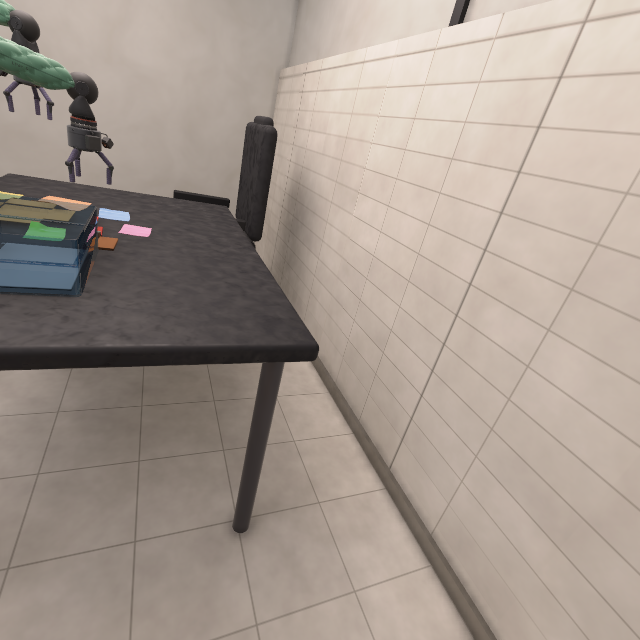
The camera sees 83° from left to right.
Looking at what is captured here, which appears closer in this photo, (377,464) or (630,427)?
(630,427)

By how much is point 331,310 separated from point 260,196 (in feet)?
2.475

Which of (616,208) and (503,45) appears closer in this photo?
(616,208)

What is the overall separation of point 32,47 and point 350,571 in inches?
75.22

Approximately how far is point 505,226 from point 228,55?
2.721m

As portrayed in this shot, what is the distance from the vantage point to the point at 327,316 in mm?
2020

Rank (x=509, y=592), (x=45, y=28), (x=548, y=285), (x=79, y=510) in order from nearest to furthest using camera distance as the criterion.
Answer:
(x=548, y=285) → (x=509, y=592) → (x=79, y=510) → (x=45, y=28)

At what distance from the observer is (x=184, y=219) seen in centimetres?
152.2

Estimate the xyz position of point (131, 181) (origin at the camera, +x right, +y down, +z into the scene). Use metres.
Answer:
(-1.509, -1.109, 2.891)

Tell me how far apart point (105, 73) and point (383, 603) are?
339.7 cm

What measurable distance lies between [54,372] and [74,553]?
2.901 ft

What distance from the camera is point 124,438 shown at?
1387 millimetres

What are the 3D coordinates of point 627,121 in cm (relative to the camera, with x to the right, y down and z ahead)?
(64.1, -41.4, 75.3)

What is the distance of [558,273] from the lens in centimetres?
87.4

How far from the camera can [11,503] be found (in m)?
1.091

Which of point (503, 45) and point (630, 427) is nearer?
point (630, 427)

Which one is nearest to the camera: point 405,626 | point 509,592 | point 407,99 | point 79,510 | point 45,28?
point 509,592

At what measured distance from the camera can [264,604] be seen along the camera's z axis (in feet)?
3.303

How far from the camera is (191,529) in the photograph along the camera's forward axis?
1.142 meters

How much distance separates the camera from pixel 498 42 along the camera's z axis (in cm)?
104.2

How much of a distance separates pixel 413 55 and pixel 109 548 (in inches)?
77.44

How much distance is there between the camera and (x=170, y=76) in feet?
8.724

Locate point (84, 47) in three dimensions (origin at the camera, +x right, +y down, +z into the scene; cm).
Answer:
(-158.0, -182.8, 242.2)
